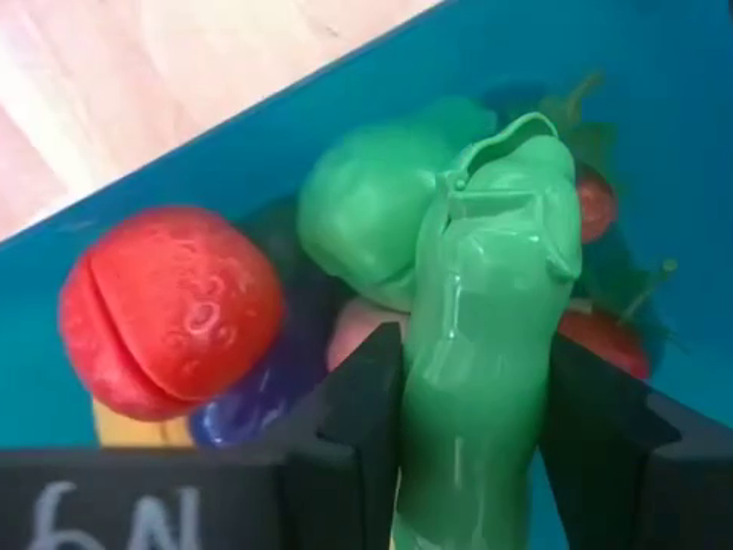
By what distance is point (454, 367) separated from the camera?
7.5cm

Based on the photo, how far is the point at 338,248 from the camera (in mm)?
116

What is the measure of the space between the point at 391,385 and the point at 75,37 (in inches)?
6.21

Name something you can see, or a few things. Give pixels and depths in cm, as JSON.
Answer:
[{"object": "red strawberry", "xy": [167, 312], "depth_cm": 9.3}]

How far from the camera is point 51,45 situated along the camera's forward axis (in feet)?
0.538

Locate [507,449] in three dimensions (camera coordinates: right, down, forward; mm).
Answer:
(23, 28, 77)

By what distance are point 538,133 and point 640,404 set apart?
5.2 centimetres

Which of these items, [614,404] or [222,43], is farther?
[222,43]

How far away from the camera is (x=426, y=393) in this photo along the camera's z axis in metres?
0.077

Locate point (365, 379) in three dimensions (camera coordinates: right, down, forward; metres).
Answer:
(0.000, 0.016, 0.077)

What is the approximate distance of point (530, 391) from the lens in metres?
0.078

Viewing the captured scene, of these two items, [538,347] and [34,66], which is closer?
[538,347]

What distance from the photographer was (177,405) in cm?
9.9

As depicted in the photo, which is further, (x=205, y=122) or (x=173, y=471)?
(x=205, y=122)

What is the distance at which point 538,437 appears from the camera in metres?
0.084

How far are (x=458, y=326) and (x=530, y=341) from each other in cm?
1.2

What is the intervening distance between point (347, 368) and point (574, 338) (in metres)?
0.075

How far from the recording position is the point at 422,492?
81 millimetres
